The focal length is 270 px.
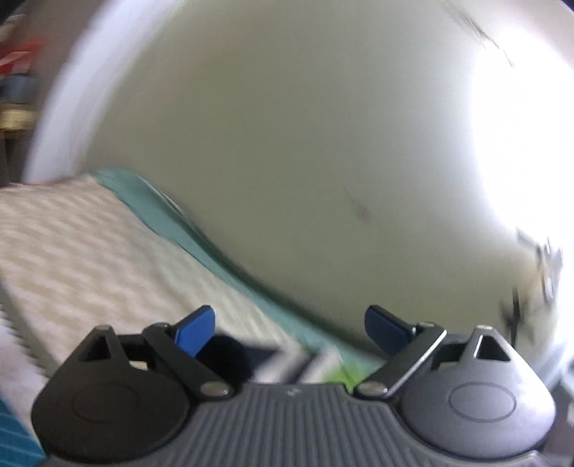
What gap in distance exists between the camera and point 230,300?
0.342m

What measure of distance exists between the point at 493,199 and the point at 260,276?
51.2cm

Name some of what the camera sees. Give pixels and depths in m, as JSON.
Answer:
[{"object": "bed cover", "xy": [90, 252], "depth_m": 0.239}]

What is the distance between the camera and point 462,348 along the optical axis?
0.257 feet

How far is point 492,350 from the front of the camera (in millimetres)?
72

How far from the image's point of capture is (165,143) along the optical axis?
427 millimetres

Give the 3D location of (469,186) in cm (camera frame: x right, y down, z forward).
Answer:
(35.6, -12.1, 44.2)

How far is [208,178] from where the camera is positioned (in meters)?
0.440

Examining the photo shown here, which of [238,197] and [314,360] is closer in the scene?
[314,360]

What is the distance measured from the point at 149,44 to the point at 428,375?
65.5cm

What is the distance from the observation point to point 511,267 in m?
0.472

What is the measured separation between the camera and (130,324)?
203 millimetres

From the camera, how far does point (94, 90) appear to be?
1.191 ft

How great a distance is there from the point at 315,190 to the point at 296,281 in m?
0.162

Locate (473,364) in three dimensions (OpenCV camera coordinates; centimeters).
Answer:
(5.5, 3.5, 6.1)

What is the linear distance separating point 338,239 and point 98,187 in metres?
0.426

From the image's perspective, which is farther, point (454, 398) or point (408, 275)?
point (408, 275)

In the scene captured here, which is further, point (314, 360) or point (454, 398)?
point (314, 360)
